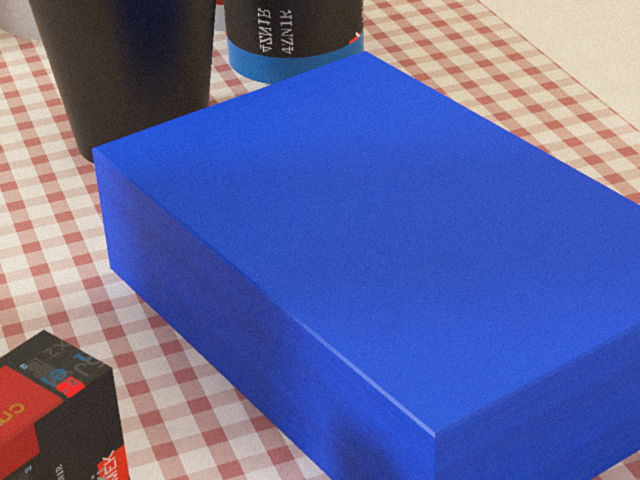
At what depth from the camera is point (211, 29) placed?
0.57 meters

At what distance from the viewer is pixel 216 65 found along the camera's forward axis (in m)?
0.67

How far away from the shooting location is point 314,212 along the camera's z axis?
1.480 ft

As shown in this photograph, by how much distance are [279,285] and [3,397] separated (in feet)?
0.32

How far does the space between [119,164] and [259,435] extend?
0.11 meters

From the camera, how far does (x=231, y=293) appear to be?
0.43m

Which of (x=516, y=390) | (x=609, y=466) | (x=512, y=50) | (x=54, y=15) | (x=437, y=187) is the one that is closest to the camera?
(x=516, y=390)

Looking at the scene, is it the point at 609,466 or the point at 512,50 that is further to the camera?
the point at 512,50

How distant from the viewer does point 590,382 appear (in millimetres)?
392

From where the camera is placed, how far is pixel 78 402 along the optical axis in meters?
0.36

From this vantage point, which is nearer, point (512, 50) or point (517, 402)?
point (517, 402)

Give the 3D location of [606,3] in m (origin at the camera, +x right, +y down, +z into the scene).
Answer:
(0.507, -0.418, 2.352)

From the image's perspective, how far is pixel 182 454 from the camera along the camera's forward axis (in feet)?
1.43

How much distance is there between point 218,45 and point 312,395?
1.045 feet

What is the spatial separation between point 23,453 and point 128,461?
3.45 inches

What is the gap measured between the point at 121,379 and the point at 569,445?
0.527 ft

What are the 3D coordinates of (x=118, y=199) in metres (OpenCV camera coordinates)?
(-0.074, -0.015, 0.490)

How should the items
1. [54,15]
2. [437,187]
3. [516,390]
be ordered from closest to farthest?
[516,390]
[437,187]
[54,15]

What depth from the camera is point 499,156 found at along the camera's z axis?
18.80 inches

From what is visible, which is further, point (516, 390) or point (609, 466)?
point (609, 466)

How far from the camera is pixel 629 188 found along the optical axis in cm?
56.1

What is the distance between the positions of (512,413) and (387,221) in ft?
0.31

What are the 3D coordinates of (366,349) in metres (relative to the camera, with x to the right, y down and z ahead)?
(0.014, 0.032, 0.389)
